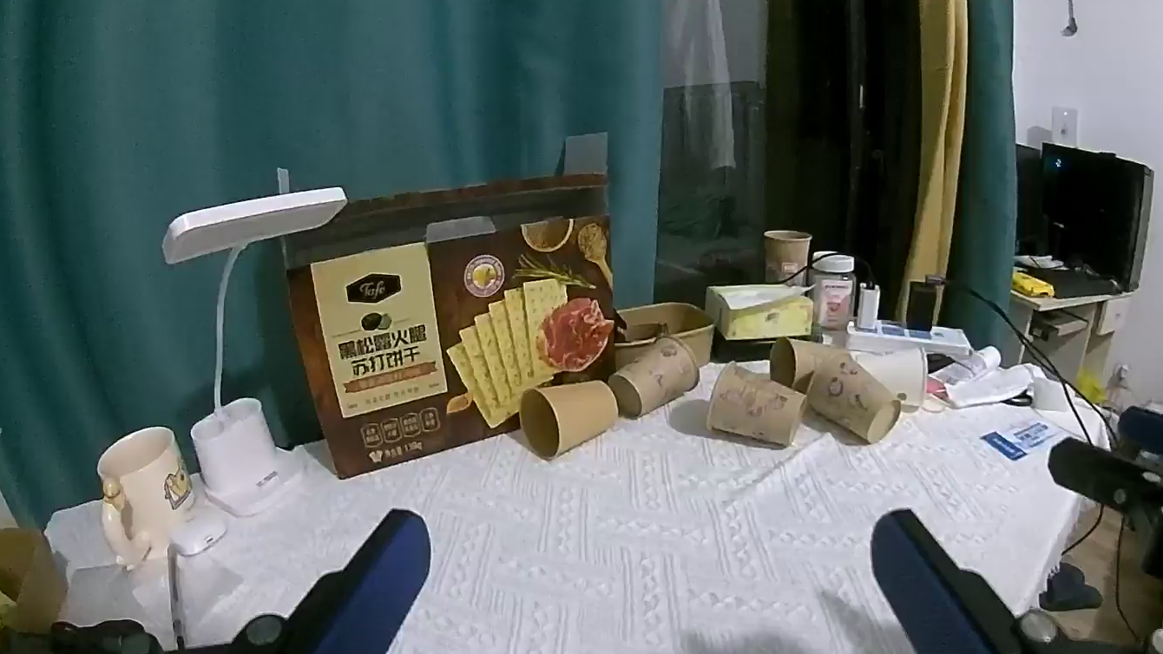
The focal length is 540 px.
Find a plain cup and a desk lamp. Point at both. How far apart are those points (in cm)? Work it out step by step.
Plain cup: at (568, 418), depth ≈ 49.4 cm
Desk lamp: at (235, 453), depth ≈ 39.7 cm
Offset in the image plane ≈ 32.7 cm
Depth offset = 49.4 − 39.7 = 9.7 cm
Total distance = √(offset in the image plane² + depth offset²) = √(32.7² + 9.7²) = 34.1 cm
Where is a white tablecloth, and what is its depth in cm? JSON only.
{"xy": [638, 593], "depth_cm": 35.1}
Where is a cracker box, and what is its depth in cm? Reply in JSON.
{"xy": [447, 324], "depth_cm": 47.9}
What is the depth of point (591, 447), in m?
0.531
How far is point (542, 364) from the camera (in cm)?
55.4
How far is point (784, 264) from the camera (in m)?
0.786
